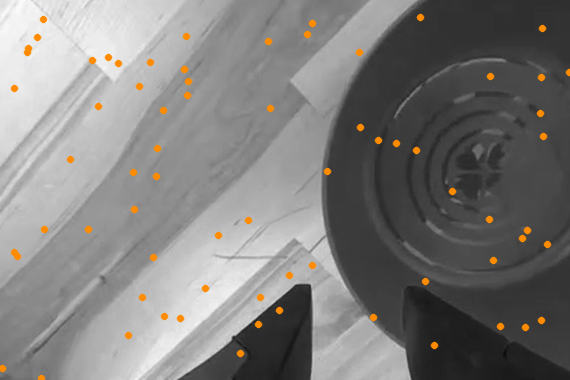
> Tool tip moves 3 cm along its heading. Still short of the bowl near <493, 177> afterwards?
yes
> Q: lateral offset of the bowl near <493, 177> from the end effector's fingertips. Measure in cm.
5.8 cm to the right.
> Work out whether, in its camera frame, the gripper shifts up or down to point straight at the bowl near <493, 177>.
Shift up, then it points at the bowl near <493, 177>.
